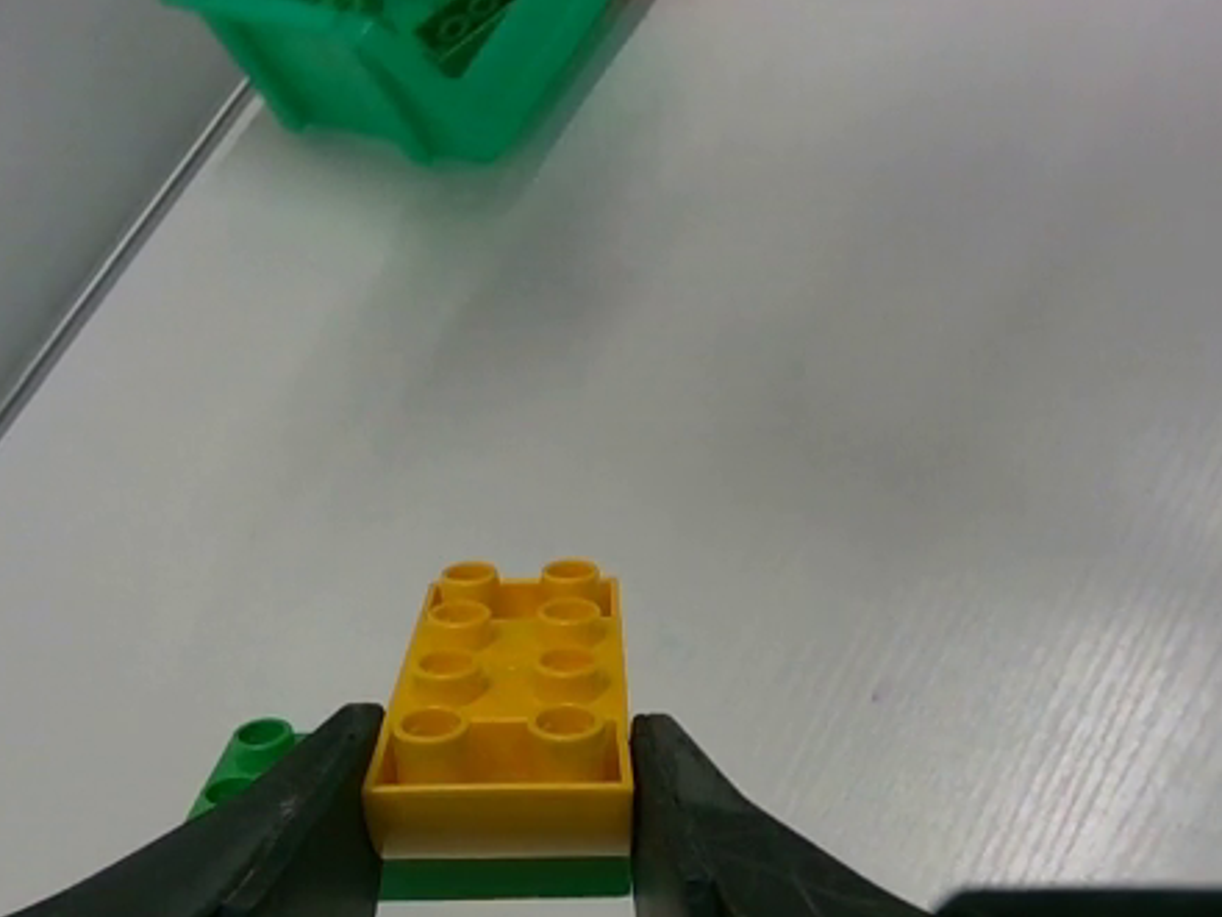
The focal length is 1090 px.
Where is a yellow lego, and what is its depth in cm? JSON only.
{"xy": [504, 754], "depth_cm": 13.0}
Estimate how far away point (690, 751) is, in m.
0.12
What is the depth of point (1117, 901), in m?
0.03
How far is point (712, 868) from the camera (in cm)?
8.9
